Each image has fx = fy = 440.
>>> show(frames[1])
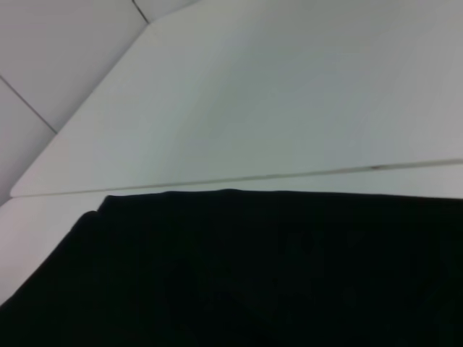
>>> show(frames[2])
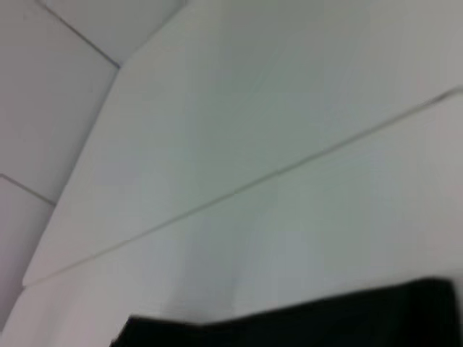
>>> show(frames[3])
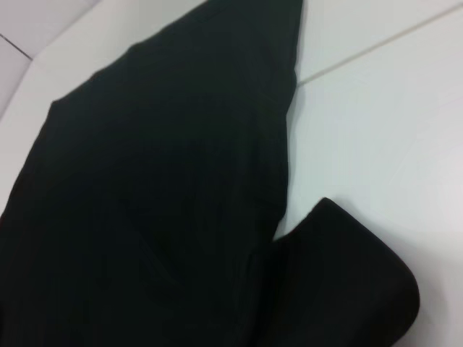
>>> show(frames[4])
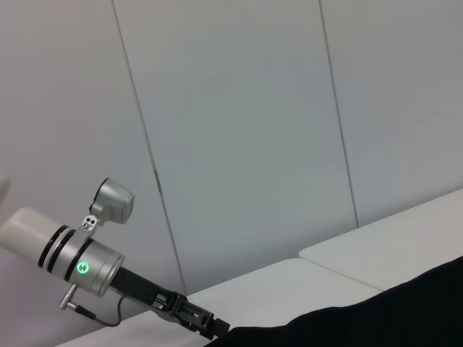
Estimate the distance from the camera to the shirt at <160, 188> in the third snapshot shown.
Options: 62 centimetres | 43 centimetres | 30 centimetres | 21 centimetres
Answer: 43 centimetres
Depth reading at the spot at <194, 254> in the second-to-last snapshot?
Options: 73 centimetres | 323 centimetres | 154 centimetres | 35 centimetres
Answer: 35 centimetres
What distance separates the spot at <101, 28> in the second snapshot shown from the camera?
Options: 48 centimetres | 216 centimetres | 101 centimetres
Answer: 101 centimetres
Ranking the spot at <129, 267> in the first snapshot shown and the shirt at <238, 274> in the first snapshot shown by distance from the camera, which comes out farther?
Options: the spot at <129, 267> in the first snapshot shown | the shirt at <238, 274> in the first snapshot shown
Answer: the spot at <129, 267> in the first snapshot shown
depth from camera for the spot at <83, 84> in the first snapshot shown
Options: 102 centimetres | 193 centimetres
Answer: 102 centimetres
